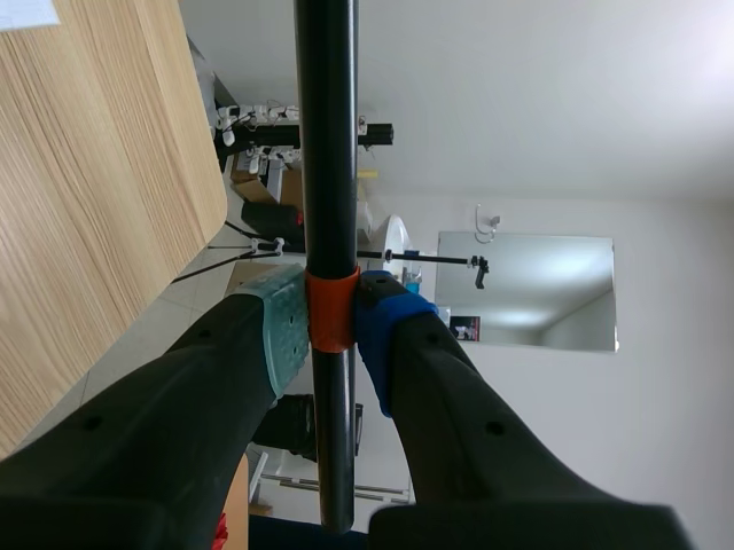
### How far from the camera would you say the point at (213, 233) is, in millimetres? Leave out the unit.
577

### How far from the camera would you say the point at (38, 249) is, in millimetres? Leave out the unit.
332

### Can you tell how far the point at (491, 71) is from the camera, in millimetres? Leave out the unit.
1701

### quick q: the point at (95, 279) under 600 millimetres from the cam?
yes

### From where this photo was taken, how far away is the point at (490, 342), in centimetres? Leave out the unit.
245.1

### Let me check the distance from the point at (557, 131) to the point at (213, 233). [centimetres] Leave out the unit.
181.3

